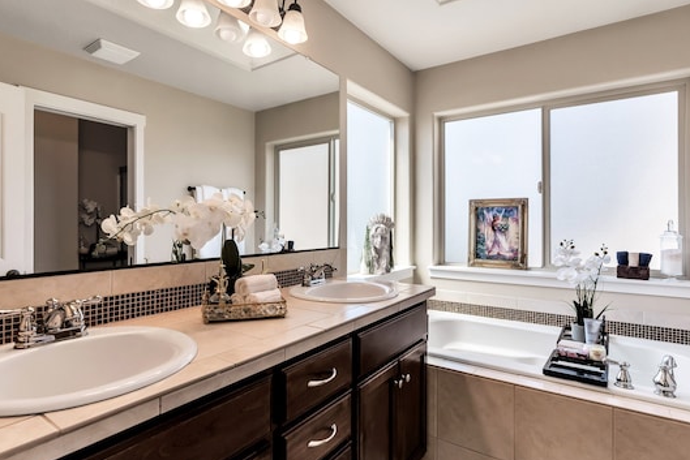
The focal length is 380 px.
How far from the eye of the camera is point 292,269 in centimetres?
192

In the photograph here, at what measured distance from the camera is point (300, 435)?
106 centimetres

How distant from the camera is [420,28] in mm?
2379

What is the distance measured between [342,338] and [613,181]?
7.43ft

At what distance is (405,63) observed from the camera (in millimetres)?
2899

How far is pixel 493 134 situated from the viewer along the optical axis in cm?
293

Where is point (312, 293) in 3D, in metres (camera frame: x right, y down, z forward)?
(-0.15, 0.29, 1.75)

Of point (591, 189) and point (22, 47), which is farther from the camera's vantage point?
point (591, 189)

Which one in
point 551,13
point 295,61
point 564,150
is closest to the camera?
point 295,61

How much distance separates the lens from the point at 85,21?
43.4 inches

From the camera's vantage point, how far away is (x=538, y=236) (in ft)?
9.06

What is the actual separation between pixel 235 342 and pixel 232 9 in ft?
4.46

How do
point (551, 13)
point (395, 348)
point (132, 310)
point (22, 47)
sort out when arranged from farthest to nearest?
point (551, 13), point (395, 348), point (132, 310), point (22, 47)

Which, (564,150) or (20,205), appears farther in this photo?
(564,150)

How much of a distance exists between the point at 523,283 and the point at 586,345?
737 mm

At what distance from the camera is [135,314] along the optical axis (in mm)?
1204

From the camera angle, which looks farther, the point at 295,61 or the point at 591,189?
the point at 591,189

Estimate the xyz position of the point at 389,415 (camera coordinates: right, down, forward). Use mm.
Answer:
(174, 740, 1564)

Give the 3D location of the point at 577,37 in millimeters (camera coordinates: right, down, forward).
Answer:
(1485, -1243, 2461)

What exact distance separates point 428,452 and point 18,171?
2070 millimetres

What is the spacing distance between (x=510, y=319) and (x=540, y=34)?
191 cm

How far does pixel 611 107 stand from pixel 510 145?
0.63 m

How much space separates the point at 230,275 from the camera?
51.5 inches
